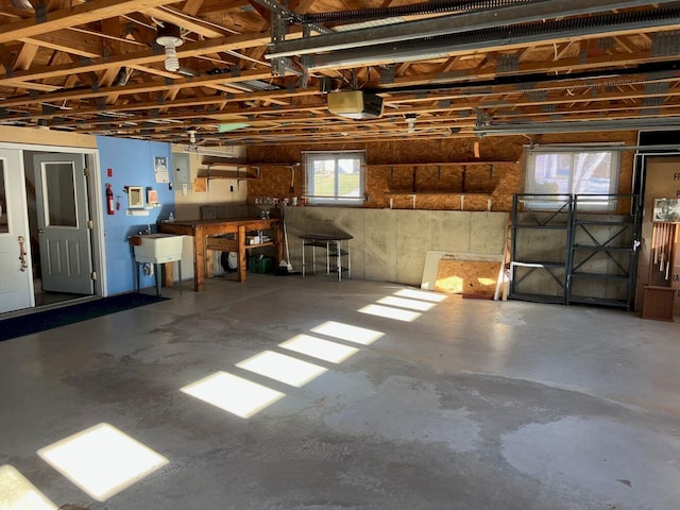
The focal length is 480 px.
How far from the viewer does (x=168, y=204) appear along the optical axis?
7.70 metres

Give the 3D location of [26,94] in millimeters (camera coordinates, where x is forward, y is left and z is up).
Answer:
(4293, 2822, 1447)

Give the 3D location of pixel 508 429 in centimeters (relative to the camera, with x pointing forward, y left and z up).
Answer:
(321, -113, -117)

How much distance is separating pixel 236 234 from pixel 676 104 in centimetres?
598

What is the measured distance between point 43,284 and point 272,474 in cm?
607

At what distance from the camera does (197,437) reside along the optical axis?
122 inches

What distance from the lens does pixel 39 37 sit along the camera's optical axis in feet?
8.57

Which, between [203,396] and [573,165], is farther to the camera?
[573,165]

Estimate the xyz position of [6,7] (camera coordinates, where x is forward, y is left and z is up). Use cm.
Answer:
(235, 164, 122)

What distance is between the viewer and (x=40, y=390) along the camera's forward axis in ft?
12.4

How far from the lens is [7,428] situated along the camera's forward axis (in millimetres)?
3182

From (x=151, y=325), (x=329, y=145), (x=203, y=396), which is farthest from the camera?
(x=329, y=145)

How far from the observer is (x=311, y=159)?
28.7 ft

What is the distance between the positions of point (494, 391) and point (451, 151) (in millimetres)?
4729

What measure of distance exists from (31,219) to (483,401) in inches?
306

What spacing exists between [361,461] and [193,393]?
1566 mm

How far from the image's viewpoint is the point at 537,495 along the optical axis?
2510 mm

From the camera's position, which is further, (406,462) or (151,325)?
(151,325)

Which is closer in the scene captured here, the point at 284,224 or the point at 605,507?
the point at 605,507

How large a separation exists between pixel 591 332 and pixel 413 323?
198cm

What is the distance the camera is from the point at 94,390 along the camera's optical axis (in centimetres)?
378

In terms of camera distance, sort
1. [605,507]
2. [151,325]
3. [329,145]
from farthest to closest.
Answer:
[329,145] > [151,325] > [605,507]

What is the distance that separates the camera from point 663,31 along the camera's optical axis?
2.66 meters
